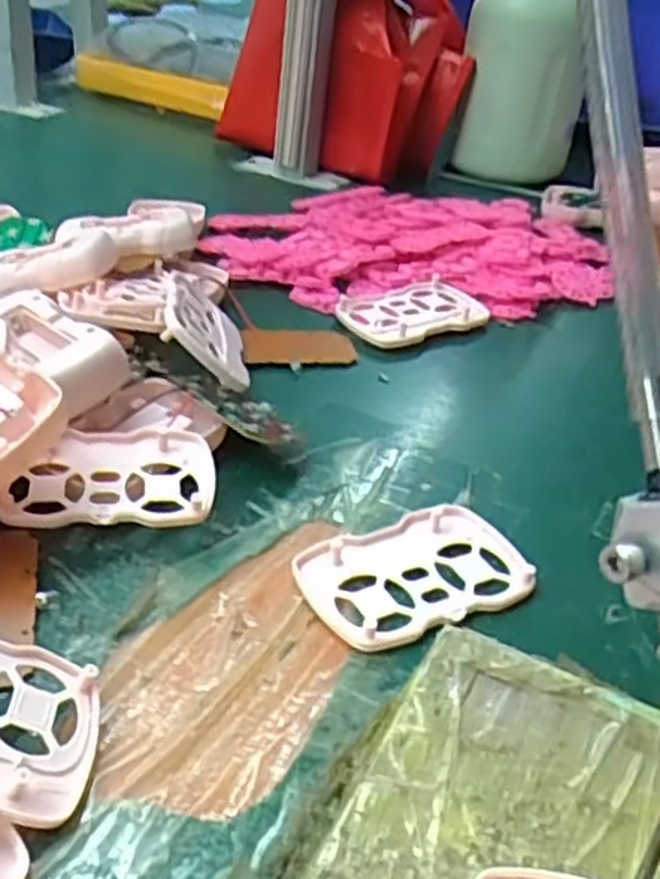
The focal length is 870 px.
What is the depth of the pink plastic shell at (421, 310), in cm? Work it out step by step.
Opposite edges: (344, 329), (482, 302)
Actual span ≈ 8.5 cm
Span in pixels = √((482 - 344)² + (329 - 302)²) = 141 px
Depth = focal length × actual span / span in pixels = 870 × 8.5 / 141 = 52.4 cm
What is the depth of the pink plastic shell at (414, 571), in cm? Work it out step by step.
Opposite edges: (312, 612), (511, 543)
Actual span ≈ 8.2 cm
Span in pixels = √((511 - 312)² + (612 - 543)²) = 211 px
Depth = focal length × actual span / span in pixels = 870 × 8.2 / 211 = 33.8 cm
